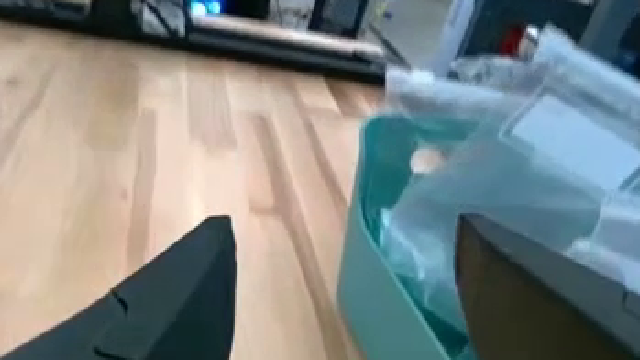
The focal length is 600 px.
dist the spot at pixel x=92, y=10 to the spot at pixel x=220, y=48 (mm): 154
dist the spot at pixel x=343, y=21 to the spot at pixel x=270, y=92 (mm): 2112
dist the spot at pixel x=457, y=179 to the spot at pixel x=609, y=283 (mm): 203
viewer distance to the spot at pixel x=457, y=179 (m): 0.281
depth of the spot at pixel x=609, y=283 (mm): 80
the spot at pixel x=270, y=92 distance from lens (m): 0.668
